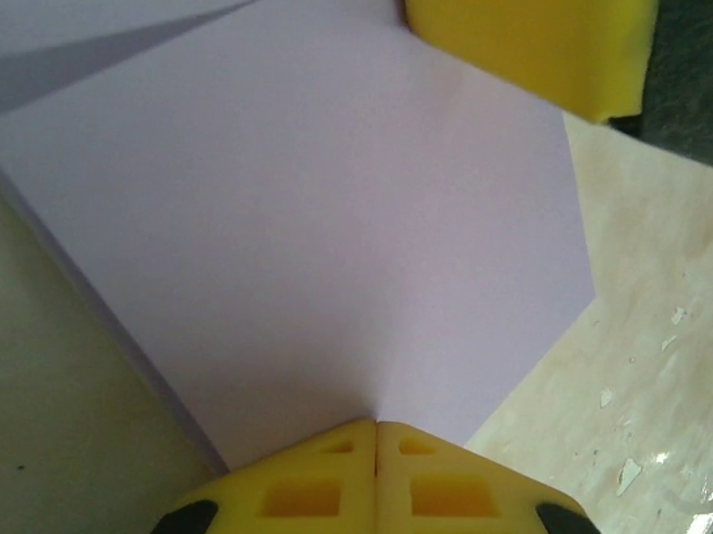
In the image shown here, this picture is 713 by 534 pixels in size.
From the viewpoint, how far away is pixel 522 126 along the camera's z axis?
104 mm

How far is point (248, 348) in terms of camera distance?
7.7 cm

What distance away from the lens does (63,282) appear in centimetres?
6.1

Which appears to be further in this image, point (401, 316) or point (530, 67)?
point (401, 316)

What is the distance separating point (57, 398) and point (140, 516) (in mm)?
22

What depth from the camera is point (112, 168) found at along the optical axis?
0.06m

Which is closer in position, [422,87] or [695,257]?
[422,87]

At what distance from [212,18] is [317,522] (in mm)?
63

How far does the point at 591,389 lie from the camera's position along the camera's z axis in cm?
14.5

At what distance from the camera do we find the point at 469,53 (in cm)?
7.1

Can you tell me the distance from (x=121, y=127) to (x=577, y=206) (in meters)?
0.10

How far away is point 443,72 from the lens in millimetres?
89

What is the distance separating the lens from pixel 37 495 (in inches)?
2.52

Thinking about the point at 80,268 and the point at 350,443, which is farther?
the point at 350,443

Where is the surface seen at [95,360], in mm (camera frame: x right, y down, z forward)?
(-32, 12, 65)

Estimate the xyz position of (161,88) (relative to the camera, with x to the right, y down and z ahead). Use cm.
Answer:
(-2.4, -2.2, 6.3)

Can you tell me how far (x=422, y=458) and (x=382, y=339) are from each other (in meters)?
0.02
